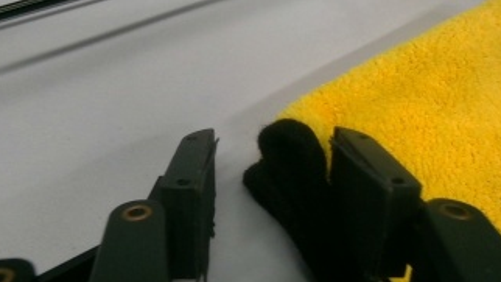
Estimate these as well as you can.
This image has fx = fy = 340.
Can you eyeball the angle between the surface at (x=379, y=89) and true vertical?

72°.

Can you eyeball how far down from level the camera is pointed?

62°.

